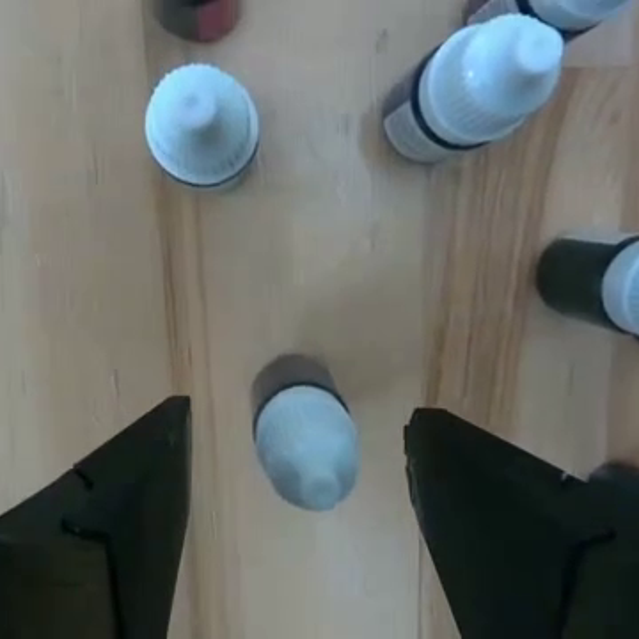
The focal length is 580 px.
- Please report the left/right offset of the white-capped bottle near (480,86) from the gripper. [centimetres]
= right: 2
